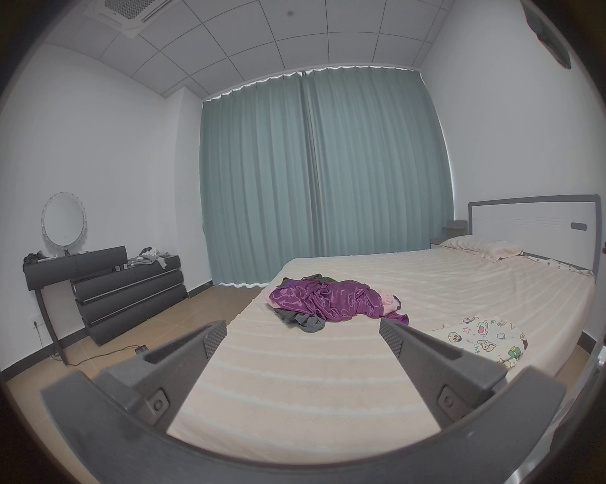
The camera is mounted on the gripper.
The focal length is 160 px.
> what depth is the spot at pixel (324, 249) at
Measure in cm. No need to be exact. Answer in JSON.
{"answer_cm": 186}
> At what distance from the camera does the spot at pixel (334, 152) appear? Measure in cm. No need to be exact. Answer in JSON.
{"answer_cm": 171}
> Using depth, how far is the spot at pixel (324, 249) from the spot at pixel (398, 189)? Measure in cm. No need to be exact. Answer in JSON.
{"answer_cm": 110}
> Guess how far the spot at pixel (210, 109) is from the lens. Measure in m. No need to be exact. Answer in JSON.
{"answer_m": 1.84}
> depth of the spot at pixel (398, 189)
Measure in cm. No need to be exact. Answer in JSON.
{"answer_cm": 166}
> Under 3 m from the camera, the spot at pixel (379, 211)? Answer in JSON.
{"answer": true}
